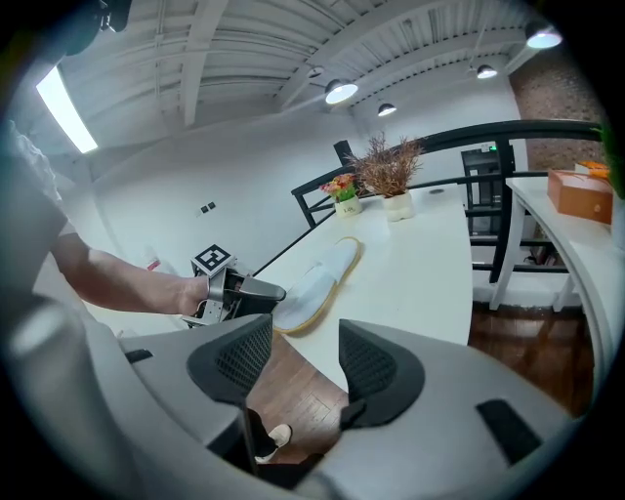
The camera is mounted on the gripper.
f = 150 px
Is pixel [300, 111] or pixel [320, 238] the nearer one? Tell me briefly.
In the depth comparison of pixel [300, 111] and pixel [320, 238], the closer one is pixel [320, 238].

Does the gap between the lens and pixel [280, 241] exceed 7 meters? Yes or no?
no

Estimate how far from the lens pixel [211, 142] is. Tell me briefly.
The range from the camera to pixel [211, 142] is 1.95 meters.

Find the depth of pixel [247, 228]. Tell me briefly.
The range from the camera to pixel [247, 228] is 2.44 meters.

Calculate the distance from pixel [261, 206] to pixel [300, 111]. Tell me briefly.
Pixel [300, 111] lies at a distance from pixel [261, 206] of about 2.90 meters.

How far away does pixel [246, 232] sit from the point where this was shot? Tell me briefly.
Measured from the camera, pixel [246, 232] is 2.43 meters away.

